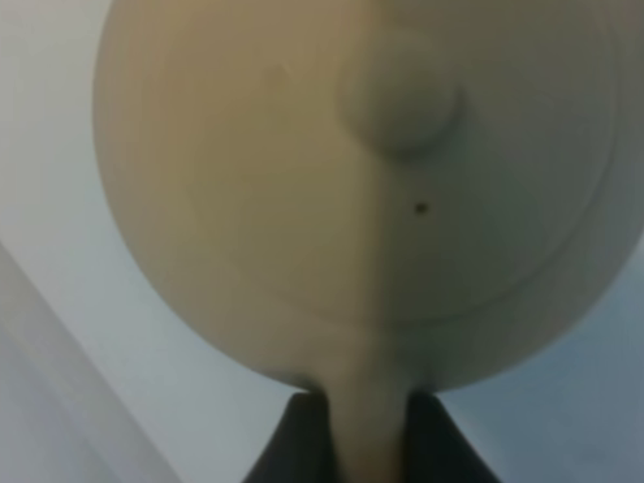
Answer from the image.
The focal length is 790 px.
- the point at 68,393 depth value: 368 millimetres.
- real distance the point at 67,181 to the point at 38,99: 34 millimetres.
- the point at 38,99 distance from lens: 311 millimetres.
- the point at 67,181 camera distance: 324 millimetres.
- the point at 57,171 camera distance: 323 millimetres.
